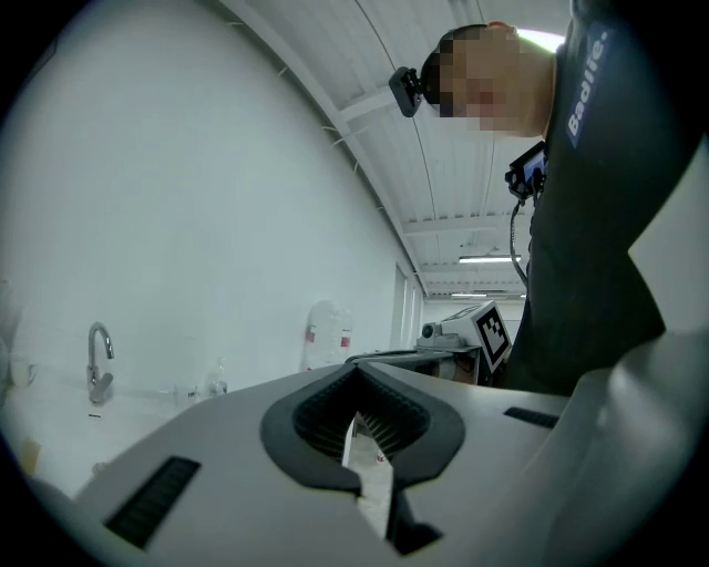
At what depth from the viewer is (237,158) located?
61.5 centimetres

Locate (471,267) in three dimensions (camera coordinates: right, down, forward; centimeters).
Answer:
(280.1, -39.9, 355.2)

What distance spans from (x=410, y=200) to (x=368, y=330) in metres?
1.911

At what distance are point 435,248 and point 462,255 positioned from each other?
0.690 m

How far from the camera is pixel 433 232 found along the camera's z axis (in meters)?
2.533

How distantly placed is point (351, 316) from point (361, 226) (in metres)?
1.116

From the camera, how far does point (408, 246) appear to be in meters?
3.054

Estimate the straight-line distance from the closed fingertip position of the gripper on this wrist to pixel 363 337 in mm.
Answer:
1694

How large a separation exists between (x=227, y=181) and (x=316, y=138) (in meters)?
0.947

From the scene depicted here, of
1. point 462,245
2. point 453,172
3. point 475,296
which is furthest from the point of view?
point 475,296

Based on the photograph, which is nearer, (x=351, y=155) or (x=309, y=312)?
(x=309, y=312)

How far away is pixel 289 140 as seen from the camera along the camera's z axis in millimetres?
890

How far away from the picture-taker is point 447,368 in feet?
0.487

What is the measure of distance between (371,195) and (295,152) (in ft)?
4.388

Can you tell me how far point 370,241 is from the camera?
1988 mm

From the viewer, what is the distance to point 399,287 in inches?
129.83

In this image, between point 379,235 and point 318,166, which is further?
point 379,235

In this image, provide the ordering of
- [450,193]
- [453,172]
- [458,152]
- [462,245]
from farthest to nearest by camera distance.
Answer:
[462,245] > [450,193] > [453,172] > [458,152]

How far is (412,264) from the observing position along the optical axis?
3.999 m

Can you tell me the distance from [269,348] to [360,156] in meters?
1.865

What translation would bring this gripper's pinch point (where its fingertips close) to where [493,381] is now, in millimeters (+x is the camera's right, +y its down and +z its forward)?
(152, 60, 34)

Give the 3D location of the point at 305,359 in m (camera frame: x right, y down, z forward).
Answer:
(-0.310, 0.470, 0.962)

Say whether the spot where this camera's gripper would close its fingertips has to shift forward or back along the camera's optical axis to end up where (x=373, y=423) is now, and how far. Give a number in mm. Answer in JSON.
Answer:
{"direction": "back", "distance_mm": 27}

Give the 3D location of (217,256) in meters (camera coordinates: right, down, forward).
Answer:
(-0.582, -0.117, 0.586)

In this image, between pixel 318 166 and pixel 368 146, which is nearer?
pixel 318 166

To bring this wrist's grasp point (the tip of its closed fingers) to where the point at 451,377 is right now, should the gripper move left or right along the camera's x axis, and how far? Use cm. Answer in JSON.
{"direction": "right", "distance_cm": 9.4}

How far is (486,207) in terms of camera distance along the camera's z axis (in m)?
1.964
